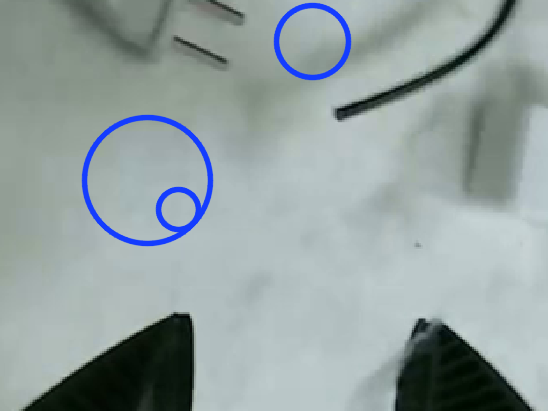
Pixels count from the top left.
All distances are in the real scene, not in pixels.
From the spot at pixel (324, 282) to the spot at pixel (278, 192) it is 1.1in.
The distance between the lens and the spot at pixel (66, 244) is 6.9in.
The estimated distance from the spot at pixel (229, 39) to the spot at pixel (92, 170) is 1.9in.
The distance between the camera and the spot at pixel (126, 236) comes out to 7.1in.
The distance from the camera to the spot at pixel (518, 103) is 7.9in.
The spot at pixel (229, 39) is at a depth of 7.4in.
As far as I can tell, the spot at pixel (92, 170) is 6.9in from the camera.
